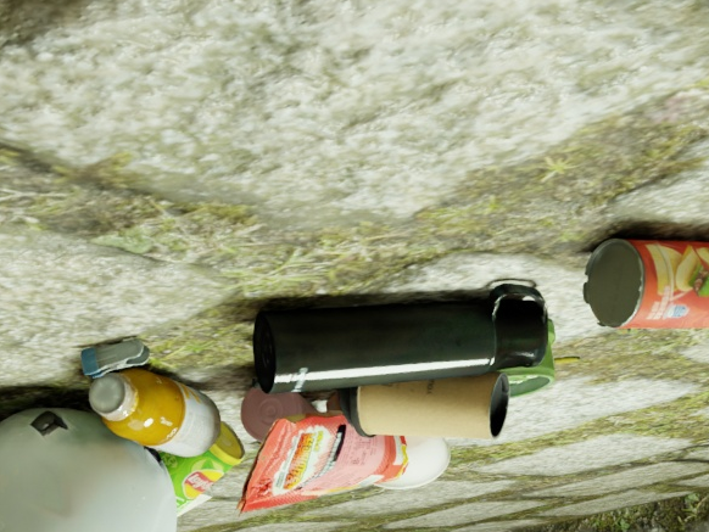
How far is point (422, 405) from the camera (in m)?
0.96
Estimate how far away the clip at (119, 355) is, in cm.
93.6
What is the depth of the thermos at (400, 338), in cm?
92.5
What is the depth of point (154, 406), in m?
1.01
